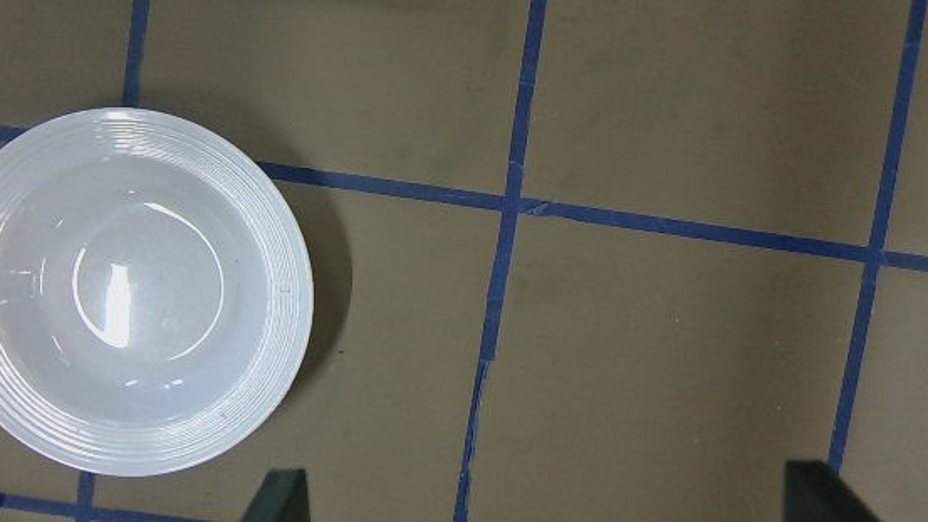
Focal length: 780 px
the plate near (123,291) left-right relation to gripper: left
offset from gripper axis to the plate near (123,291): 24.2 centimetres left, then 2.9 centimetres down
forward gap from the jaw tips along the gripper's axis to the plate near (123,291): 33.1 centimetres
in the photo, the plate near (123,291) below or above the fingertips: above
